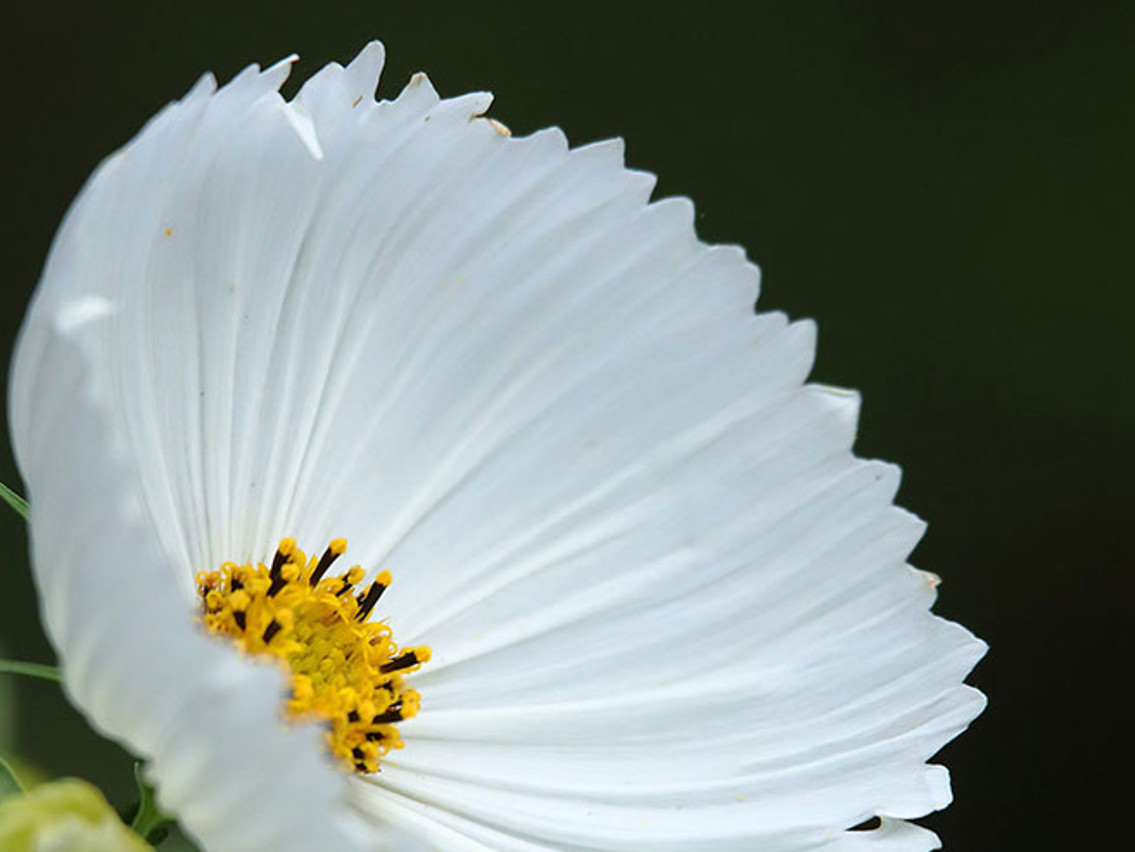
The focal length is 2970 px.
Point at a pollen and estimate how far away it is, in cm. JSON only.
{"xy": [320, 645], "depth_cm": 19.4}
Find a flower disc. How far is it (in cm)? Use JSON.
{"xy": [501, 536], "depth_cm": 20.4}
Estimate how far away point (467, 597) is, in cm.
20.3
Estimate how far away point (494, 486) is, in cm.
20.3
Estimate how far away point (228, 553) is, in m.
0.199
